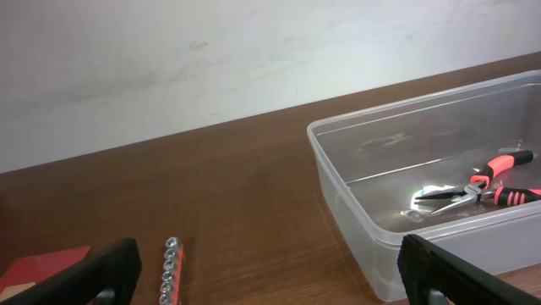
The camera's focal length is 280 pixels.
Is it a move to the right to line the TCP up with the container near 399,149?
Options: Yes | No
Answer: Yes
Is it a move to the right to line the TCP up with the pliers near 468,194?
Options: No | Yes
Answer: Yes
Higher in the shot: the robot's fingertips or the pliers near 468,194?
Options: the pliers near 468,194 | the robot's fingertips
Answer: the pliers near 468,194
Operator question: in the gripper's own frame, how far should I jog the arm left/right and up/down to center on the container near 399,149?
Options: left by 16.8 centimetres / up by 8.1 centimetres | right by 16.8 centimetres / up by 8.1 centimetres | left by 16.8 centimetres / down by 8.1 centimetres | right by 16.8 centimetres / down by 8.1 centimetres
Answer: right by 16.8 centimetres / down by 8.1 centimetres
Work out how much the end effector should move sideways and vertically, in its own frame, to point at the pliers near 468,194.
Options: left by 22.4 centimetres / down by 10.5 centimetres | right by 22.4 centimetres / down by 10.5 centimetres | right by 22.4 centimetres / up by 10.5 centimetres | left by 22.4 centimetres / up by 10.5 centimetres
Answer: right by 22.4 centimetres / down by 10.5 centimetres
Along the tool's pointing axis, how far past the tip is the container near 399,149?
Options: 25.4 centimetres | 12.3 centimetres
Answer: 25.4 centimetres
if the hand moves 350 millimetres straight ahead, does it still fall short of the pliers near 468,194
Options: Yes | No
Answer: No
